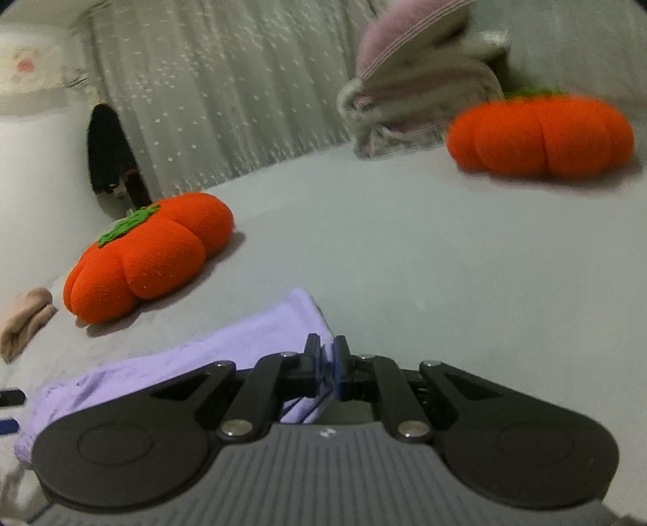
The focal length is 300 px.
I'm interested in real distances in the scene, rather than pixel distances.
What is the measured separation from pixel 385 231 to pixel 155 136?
2.410m

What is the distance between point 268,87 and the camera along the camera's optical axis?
1.902 meters

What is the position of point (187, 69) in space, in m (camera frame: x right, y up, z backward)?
(-1.070, 1.537, -1.782)

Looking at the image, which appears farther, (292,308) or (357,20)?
(357,20)

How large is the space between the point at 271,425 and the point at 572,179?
505mm

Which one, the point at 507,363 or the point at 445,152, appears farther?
the point at 445,152

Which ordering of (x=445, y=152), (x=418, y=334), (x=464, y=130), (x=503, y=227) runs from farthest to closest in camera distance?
1. (x=445, y=152)
2. (x=464, y=130)
3. (x=503, y=227)
4. (x=418, y=334)

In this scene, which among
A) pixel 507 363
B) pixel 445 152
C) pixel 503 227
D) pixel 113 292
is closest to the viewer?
pixel 507 363

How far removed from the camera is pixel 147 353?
0.287 meters

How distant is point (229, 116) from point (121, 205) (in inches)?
49.52

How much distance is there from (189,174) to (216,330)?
228.7cm

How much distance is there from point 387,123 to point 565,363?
2.591 ft

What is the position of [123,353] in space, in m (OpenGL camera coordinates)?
(-0.249, -0.104, -0.299)

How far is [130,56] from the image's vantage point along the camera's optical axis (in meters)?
1.632

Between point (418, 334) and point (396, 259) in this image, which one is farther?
point (396, 259)

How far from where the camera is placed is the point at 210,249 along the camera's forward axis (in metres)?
0.456

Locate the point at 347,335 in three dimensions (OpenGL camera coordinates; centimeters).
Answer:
(1.8, -5.4, -23.7)

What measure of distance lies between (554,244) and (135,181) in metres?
2.742

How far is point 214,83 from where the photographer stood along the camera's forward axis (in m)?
1.863

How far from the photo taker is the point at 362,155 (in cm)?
85.7

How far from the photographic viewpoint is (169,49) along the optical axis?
65.93 inches

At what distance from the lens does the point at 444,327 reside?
21.2cm

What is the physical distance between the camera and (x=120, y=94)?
1783mm
